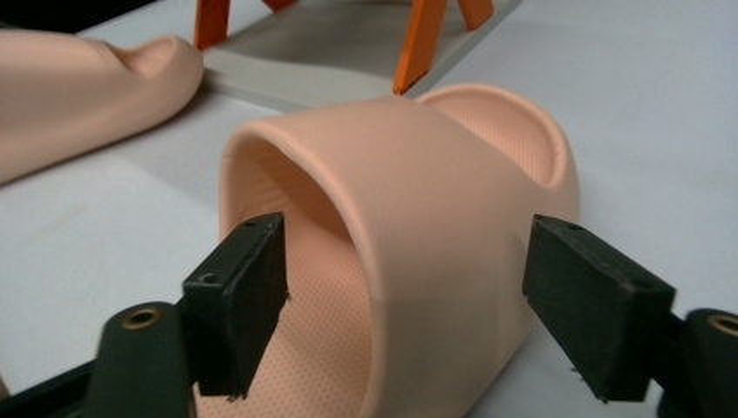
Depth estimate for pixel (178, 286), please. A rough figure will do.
18 centimeters
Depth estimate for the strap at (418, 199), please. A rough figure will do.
10 centimeters
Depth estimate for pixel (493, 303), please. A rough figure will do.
10 centimeters
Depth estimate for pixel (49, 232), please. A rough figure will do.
23 centimeters
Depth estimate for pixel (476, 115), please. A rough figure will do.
18 centimeters
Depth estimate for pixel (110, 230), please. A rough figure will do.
22 centimeters
